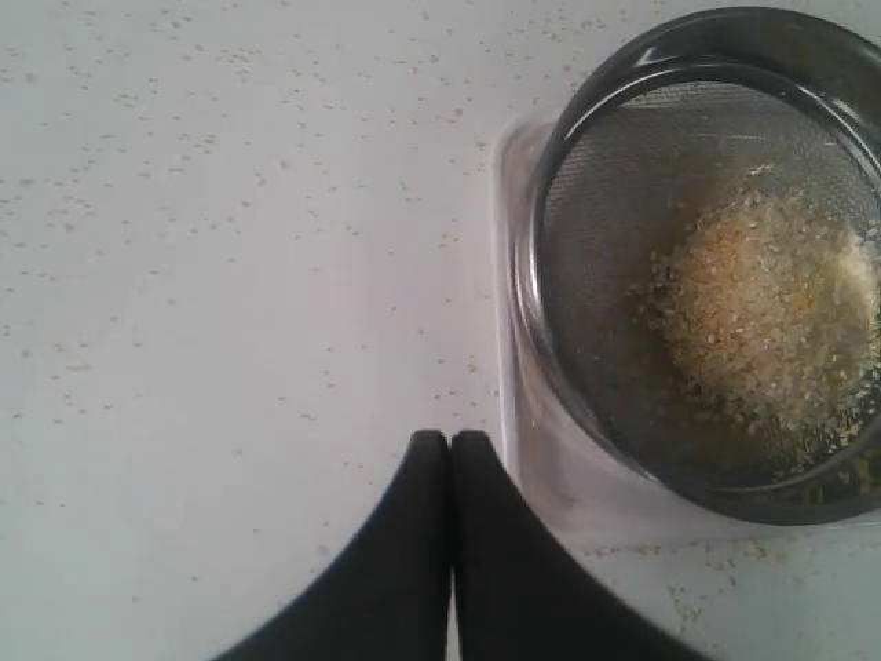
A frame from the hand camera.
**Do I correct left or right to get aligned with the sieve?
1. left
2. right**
2

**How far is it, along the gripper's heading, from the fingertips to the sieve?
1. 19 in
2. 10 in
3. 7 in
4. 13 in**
2

